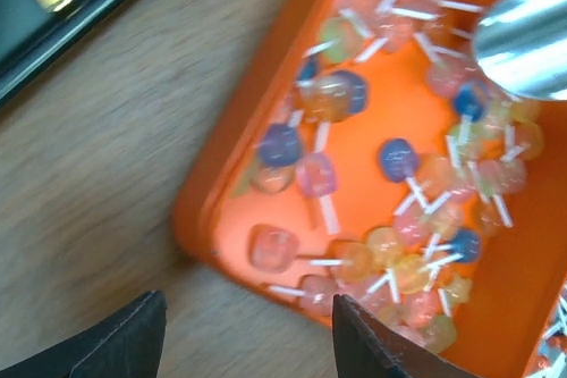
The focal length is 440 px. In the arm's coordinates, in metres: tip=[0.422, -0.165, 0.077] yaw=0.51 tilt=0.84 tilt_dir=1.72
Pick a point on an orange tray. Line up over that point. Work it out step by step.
Orange tray: pixel (518, 276)
Spot straight below the gripper: (203, 272)
Offset right in the picture ≈ 0.175 m
Offset up in the picture ≈ -0.009 m
Picture right, in the arm's axes = (cos(yaw), sin(yaw)) = (cos(0.51), sin(0.51)) = (0.873, 0.488)
Picture up, in the arm's axes = (-sin(yaw), cos(yaw)) = (-0.488, 0.873)
Move = offset right × picture right + offset up × picture up = 0.175 × (0.873, 0.488) + (-0.009) × (-0.488, 0.873) = (0.157, 0.078) m
New position = tip + move = (0.422, -0.165) + (0.157, 0.078) = (0.579, -0.087) m
Length of the move = √(0.157² + 0.078²) = 0.175 m
Lined up before moving (within 0.02 m)? 0.175 ≥ 0.02, so no
